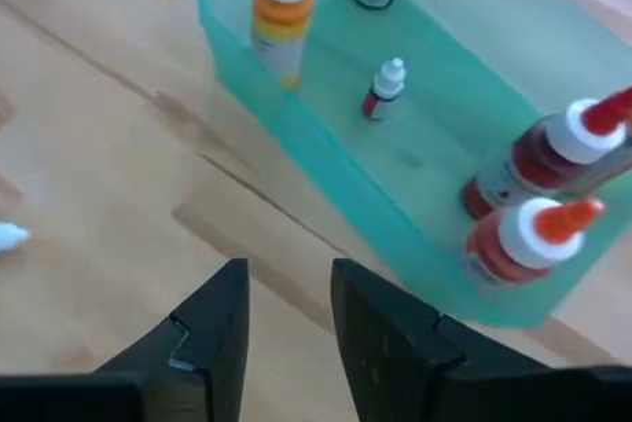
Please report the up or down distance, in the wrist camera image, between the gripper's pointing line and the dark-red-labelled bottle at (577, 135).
up 16 millimeters
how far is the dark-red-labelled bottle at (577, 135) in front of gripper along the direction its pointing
102 millimeters
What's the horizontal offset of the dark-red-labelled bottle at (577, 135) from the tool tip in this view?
right 133 millimeters
